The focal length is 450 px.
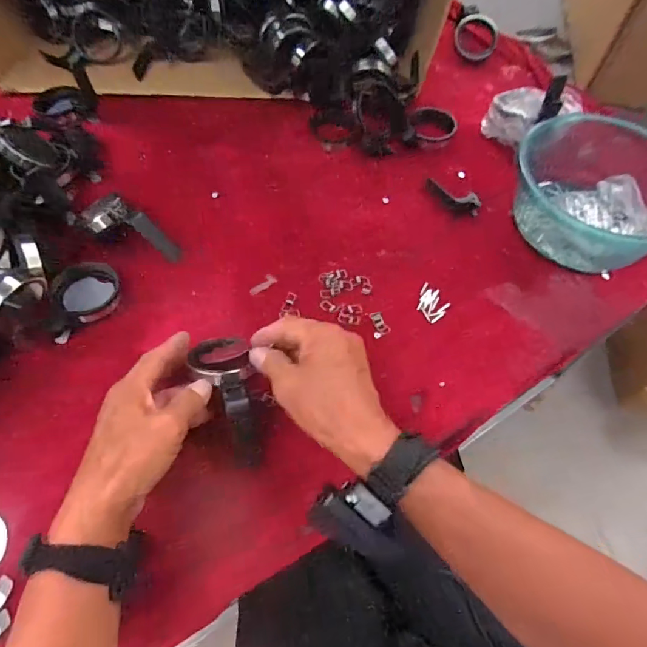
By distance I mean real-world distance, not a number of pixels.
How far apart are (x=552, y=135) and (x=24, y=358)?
0.647 meters

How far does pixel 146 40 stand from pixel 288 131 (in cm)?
30.6

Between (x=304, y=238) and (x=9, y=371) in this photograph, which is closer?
(x=9, y=371)

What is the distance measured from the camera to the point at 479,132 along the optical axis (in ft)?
2.134

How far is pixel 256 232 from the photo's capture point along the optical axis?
559 mm

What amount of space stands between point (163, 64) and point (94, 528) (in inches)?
26.91

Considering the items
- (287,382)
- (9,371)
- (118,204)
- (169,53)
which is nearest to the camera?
(287,382)

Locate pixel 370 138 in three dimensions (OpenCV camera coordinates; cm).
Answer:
(6.6, -25.7, 62.2)

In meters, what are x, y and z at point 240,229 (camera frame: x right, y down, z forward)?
(-0.104, -0.118, 0.559)

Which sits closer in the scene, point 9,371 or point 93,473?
point 93,473

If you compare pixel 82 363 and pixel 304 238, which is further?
pixel 304 238

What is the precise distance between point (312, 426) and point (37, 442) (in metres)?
0.279

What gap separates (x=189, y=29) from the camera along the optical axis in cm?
71.2

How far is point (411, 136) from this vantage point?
0.633 metres

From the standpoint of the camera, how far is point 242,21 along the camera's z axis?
27.66 inches

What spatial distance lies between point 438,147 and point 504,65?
8.38 inches

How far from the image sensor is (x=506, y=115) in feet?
1.988

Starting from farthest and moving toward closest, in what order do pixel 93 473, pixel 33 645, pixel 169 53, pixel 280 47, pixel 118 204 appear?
pixel 169 53 > pixel 280 47 > pixel 118 204 > pixel 93 473 > pixel 33 645

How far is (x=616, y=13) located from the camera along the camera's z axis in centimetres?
61.3

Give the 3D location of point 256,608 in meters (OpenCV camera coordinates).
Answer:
(-0.068, 0.288, 0.453)

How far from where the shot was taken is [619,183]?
544mm

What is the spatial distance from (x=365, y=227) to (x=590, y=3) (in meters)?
0.513

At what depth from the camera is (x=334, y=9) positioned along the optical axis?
2.161 feet
